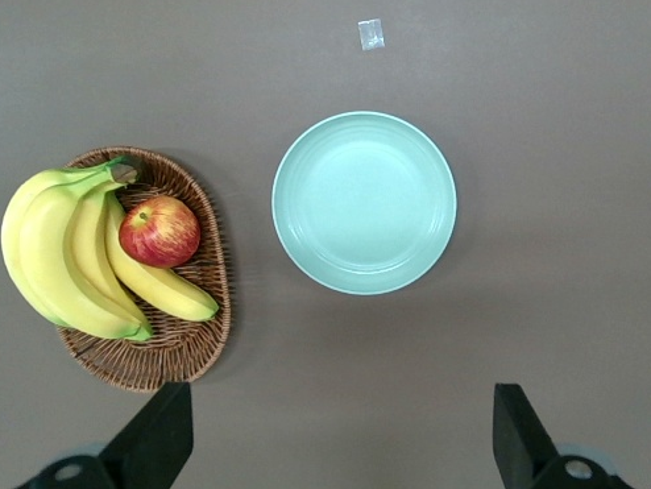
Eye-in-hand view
Query: At a 10 cm opening, is the mint-green plate at <365, 202> narrow enough for the gripper fingers? Write 1 for yes and 0 for no.
Result: 0
Query: Is the mint-green plate at <365, 202> positioned on the right or on the left of the wicker basket at <181, 352>, as seen in the image?
Result: right
Query: Should the wicker basket at <181, 352> go down or up in the frame in order to reach the mint-green plate at <365, 202>?
Result: up
